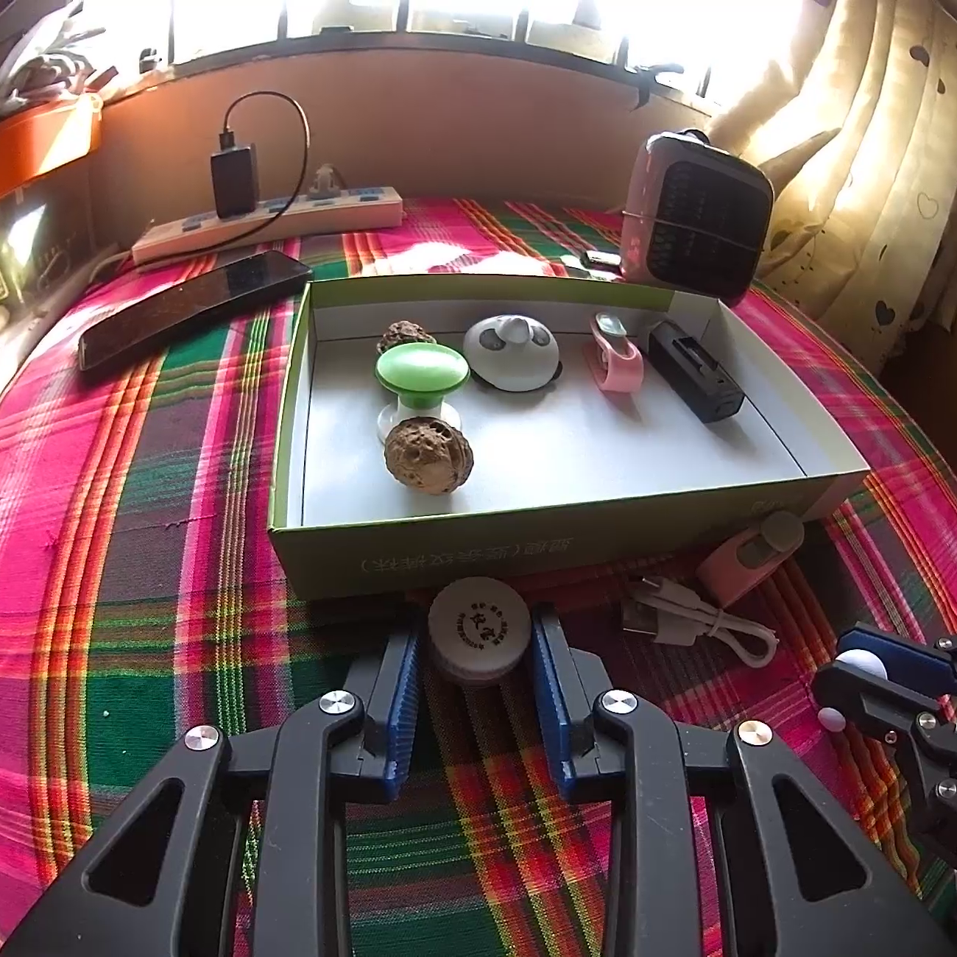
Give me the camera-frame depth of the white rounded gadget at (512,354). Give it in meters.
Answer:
0.194 m.
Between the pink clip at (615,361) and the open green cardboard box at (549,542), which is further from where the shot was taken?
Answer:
The pink clip.
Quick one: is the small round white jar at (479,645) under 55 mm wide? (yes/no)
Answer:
Yes.
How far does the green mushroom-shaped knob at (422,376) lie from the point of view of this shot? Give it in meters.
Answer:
0.150 m.
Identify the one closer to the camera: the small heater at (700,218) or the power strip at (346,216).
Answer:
The small heater.
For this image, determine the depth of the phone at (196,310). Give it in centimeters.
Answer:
21.5 cm.
